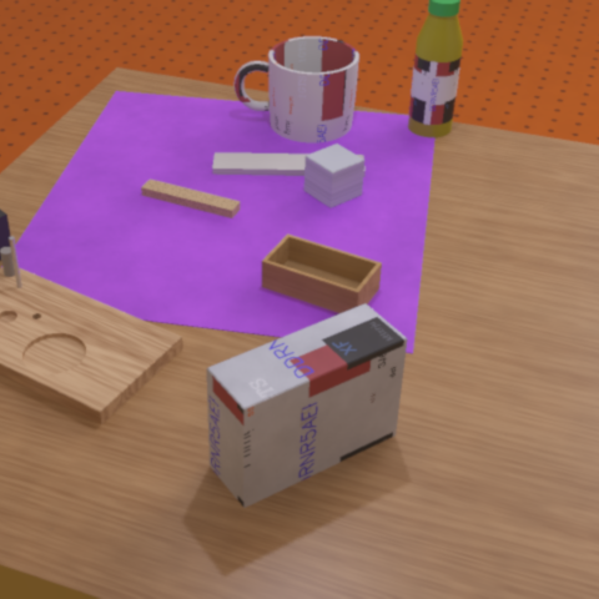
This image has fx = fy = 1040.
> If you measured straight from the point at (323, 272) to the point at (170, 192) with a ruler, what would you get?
18.2 cm
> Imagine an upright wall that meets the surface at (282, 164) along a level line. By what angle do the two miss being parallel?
88°
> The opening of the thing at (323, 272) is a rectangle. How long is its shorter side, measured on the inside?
4.0 cm
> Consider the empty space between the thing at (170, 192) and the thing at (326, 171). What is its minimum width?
6.9 cm
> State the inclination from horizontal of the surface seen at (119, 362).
0°
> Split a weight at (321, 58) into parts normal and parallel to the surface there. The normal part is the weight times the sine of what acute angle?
1°
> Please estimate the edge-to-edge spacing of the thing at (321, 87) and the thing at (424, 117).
5.6 cm
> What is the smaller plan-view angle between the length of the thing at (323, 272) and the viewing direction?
64°
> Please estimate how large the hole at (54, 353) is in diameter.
4.8 cm
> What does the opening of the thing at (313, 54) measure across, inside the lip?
8.4 cm
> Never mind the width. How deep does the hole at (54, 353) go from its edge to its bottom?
0.4 cm
